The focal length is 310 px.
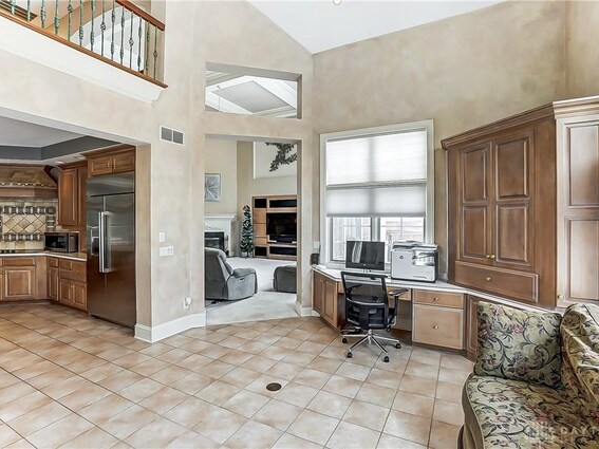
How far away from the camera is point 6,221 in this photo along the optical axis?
5883 millimetres

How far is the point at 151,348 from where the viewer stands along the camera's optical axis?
3673 mm

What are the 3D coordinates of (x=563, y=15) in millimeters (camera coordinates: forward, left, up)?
(3393, -2917, 2308)

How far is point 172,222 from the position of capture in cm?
407

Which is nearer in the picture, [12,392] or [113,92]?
[12,392]

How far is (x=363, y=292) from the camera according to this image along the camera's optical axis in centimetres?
371

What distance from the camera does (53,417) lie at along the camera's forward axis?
239 centimetres

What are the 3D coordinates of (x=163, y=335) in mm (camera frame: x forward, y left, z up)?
(3950, 1719, -1402)

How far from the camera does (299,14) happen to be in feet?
14.1

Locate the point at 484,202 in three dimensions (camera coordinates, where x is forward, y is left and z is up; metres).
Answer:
(3.28, -1.97, 0.24)

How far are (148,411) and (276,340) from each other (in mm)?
1698

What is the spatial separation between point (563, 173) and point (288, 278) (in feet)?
15.8

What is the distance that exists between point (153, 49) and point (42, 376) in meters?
3.92

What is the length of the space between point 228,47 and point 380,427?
4826 millimetres

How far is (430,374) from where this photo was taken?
9.94ft

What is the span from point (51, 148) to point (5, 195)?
1.50 m

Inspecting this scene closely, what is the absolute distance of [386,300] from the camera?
10.9ft

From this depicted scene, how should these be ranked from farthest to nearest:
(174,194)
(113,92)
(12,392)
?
(174,194) → (113,92) → (12,392)

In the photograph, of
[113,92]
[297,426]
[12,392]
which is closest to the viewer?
[297,426]

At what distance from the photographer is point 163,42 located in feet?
12.9

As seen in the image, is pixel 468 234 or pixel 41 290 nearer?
pixel 468 234

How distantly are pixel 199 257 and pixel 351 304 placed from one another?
2.26 meters

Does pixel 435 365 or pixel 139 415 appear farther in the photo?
pixel 435 365
